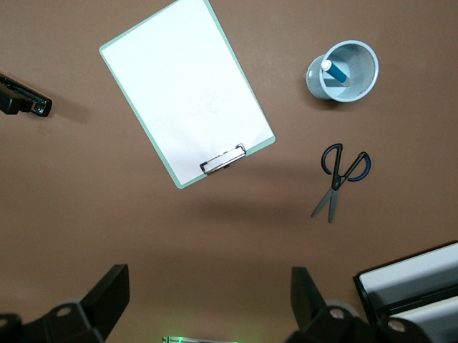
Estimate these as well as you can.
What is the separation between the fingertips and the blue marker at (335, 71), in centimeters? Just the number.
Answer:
39
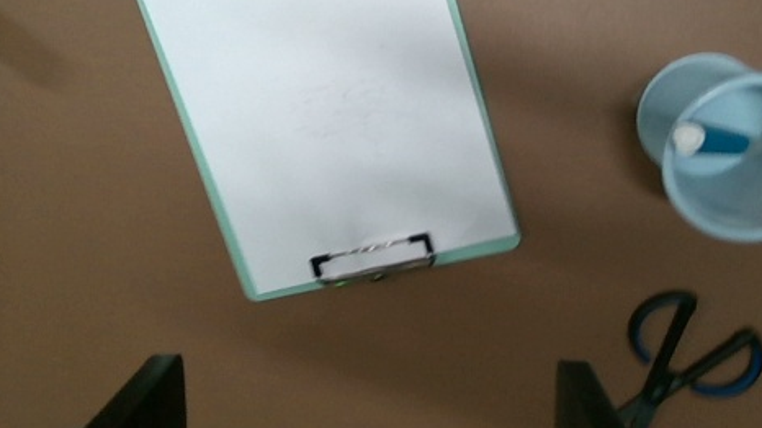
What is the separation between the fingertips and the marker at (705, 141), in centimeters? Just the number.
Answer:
25
